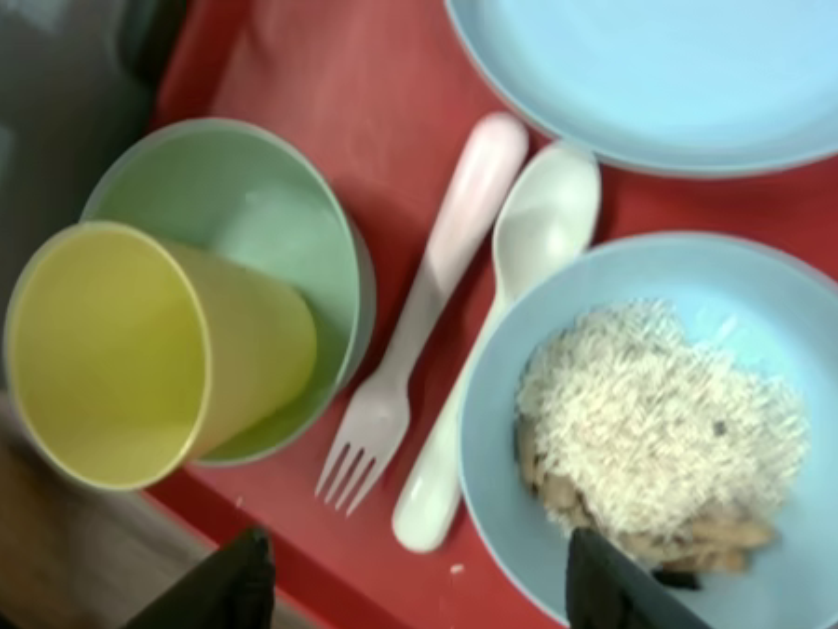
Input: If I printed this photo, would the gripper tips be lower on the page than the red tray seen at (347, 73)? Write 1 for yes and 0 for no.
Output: 1
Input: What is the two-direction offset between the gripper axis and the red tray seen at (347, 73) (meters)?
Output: left: 0.030, up: 0.066
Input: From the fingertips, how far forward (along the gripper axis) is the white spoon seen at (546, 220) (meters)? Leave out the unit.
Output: 0.134
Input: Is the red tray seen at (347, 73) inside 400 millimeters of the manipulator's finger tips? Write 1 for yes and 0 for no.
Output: 1
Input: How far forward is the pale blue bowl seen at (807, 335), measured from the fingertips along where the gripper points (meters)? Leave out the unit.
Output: 0.081
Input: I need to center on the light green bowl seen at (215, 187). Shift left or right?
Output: left
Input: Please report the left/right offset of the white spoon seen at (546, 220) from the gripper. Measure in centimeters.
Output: right: 4.3
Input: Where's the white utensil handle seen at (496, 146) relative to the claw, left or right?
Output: right
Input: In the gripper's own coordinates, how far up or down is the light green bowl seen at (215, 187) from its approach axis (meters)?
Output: up: 0.026
